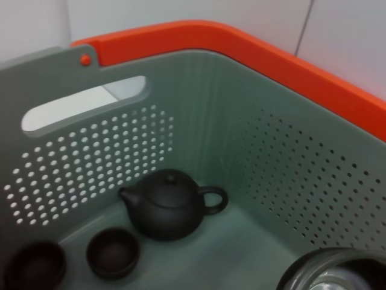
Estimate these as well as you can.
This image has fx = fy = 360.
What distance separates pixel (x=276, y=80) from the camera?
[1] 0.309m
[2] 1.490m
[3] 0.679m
1
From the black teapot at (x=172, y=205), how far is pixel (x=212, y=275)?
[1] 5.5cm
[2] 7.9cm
2
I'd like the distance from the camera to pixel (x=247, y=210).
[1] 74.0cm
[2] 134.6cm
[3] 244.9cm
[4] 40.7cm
4
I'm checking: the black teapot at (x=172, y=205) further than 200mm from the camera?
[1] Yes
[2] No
1
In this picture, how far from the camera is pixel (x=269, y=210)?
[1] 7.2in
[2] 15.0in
2
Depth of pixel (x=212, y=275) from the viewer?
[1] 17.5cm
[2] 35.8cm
2
